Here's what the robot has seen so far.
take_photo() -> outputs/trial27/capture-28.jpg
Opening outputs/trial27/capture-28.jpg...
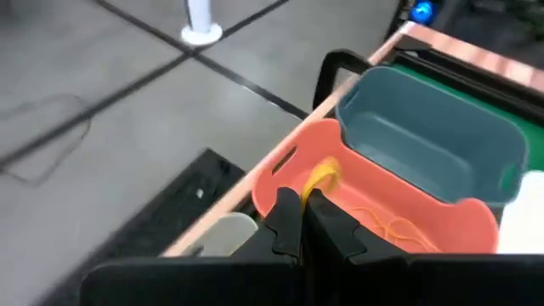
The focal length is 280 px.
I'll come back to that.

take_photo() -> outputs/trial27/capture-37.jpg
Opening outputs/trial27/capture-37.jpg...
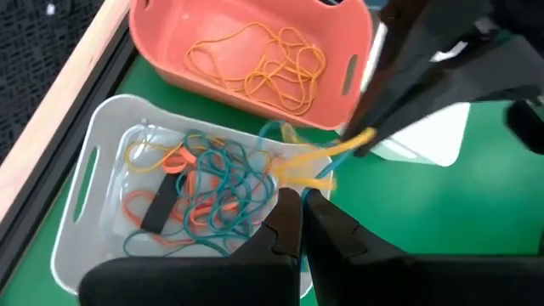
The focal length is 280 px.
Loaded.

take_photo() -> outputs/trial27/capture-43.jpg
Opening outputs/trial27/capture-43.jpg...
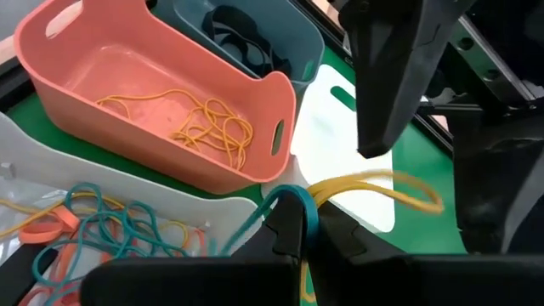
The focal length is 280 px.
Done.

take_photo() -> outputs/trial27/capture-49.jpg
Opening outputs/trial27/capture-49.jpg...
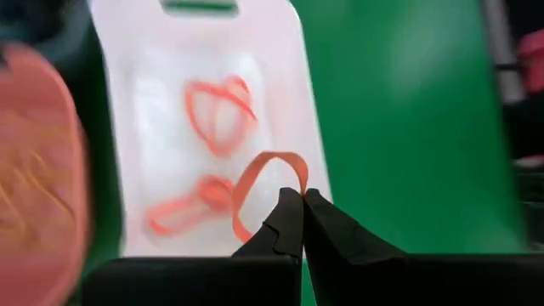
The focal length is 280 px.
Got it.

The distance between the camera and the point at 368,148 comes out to 0.32m.
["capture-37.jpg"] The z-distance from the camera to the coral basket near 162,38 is 0.27m.
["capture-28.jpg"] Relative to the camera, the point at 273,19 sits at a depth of 2.17m.
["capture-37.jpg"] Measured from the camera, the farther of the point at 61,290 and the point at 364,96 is the point at 61,290.
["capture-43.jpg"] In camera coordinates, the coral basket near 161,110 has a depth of 0.29m.
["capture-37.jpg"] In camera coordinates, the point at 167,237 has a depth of 0.27m.
